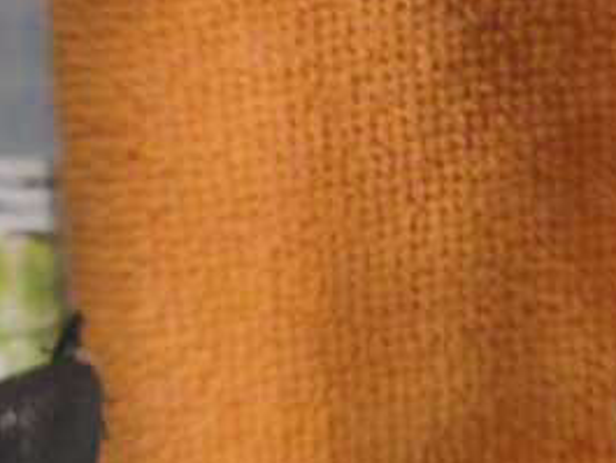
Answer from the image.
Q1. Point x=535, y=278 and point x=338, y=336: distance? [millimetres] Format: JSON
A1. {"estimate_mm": 24}

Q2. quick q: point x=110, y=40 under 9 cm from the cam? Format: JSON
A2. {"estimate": false}

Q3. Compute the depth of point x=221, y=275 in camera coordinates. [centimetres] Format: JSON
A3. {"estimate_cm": 17.0}

